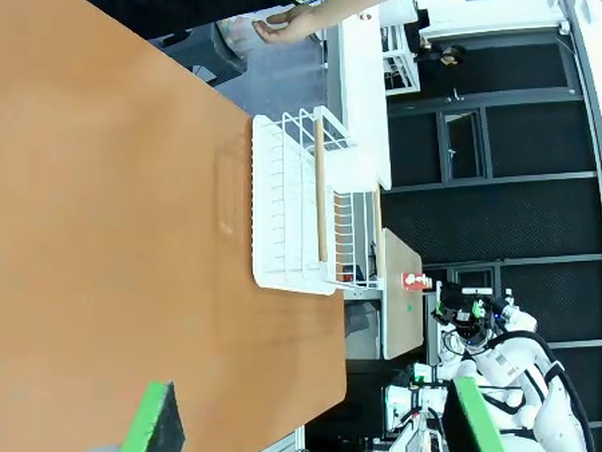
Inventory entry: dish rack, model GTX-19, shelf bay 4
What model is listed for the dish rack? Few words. GTX-19
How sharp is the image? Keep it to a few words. Somewhat soft, low detail
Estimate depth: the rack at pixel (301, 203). 38.9 in
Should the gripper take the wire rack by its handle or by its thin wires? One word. Handle
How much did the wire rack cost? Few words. Can't tell from the photo
